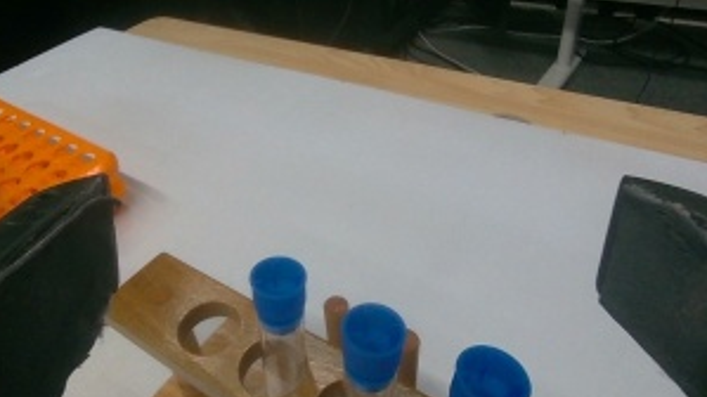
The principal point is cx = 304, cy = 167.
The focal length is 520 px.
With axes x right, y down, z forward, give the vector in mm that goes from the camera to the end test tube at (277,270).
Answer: [-8, 30, 151]
